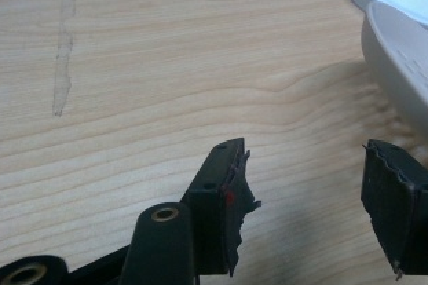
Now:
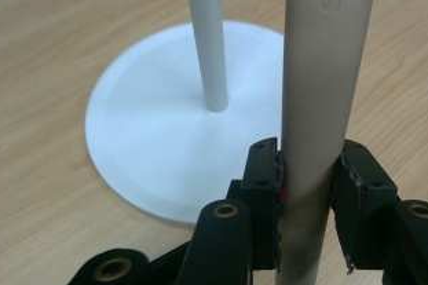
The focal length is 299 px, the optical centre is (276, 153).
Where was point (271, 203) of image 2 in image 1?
on the gripper
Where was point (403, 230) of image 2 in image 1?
on the gripper
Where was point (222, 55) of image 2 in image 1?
out of view
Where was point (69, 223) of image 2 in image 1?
[311, 12]
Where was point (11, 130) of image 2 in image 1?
out of view
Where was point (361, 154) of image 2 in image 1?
on the gripper
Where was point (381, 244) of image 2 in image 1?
on the gripper
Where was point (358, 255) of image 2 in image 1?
on the gripper
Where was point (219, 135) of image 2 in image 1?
out of view
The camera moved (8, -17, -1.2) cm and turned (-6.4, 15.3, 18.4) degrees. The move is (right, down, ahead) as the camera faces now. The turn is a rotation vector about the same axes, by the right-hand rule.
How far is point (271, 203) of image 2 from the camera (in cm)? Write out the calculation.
In image 1: it moves with the camera, so can't triangulate
Estimated depth ≈ 7.7 cm
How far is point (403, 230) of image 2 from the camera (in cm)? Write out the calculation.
In image 1: it moves with the camera, so can't triangulate
Estimated depth ≈ 6.6 cm
